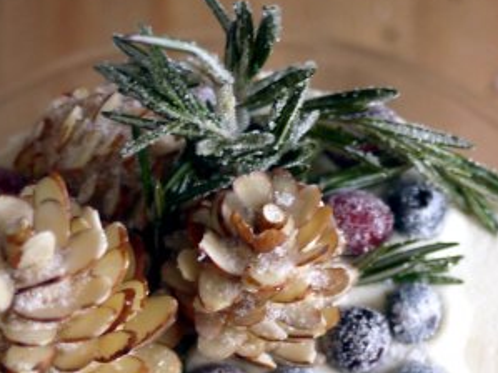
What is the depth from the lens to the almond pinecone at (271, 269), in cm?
41.7
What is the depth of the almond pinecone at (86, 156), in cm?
44.4
